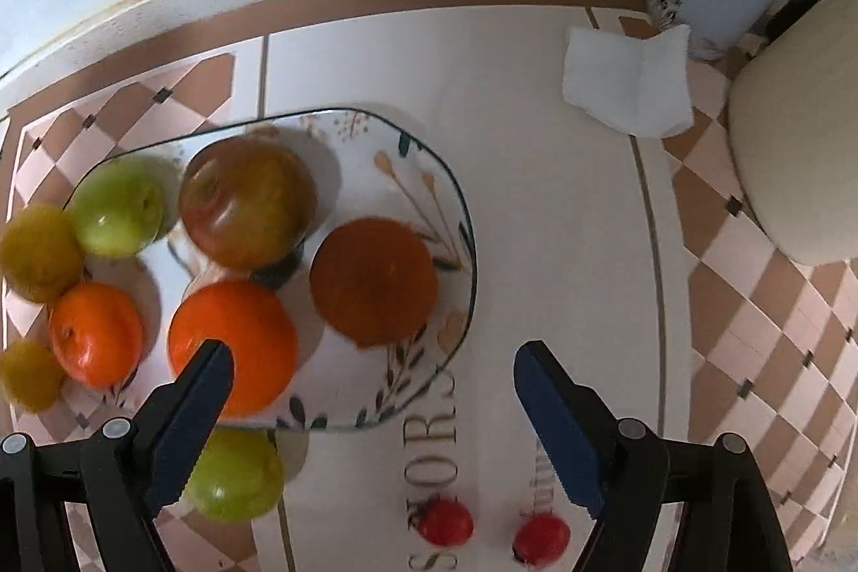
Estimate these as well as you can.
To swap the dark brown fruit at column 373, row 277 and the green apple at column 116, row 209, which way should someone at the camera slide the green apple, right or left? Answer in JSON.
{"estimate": "right"}
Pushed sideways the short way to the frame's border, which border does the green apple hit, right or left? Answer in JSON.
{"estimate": "left"}
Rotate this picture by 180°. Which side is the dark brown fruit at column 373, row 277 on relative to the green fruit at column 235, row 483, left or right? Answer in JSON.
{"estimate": "left"}
